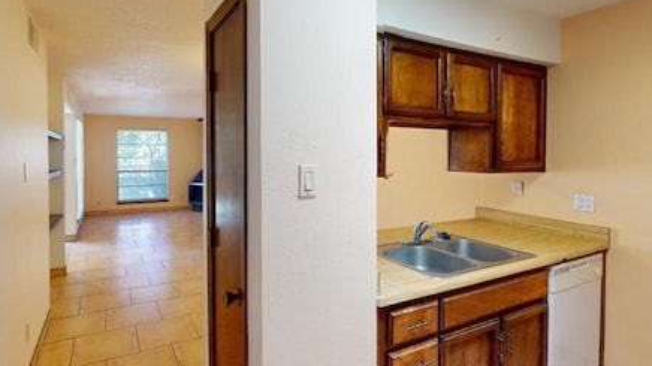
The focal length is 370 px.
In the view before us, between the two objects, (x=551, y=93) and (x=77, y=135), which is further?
(x=77, y=135)

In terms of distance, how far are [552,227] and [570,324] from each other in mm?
699

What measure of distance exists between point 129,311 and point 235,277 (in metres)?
2.58

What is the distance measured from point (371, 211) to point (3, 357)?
77.2 inches

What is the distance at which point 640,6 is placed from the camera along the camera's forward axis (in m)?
2.46

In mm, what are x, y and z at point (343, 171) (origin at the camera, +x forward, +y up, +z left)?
(1418, 50, -55)

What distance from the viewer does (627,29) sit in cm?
253

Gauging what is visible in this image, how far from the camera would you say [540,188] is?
2988 millimetres

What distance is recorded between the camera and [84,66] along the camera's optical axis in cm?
372

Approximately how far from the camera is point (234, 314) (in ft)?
5.04

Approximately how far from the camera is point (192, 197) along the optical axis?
31.0ft

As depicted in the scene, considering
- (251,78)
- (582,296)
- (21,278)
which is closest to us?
(251,78)

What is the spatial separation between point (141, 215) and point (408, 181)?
7.62 metres

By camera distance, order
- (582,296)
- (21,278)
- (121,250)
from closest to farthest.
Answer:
(21,278) → (582,296) → (121,250)

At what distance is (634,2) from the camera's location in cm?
247

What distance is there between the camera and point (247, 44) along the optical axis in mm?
1278

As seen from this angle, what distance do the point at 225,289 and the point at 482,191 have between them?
2.41 metres

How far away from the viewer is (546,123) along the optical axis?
293cm

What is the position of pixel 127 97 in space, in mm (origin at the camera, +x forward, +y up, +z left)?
(5931, 1482, 3460)

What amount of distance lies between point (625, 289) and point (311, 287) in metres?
2.33

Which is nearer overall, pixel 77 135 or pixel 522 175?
pixel 522 175

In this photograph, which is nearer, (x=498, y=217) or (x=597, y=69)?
(x=597, y=69)

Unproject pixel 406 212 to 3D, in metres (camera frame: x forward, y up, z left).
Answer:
(2.86, -0.21, -0.57)
